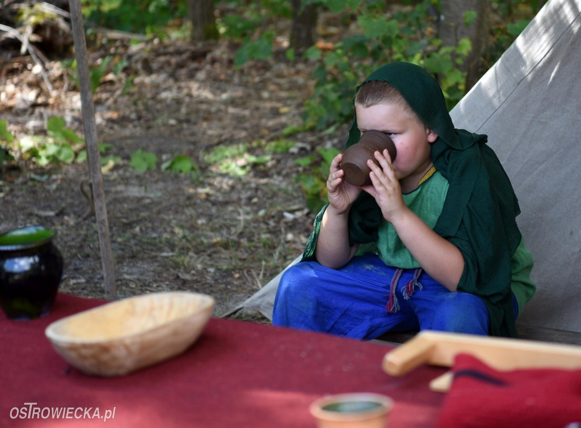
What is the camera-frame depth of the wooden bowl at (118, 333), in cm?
251.4
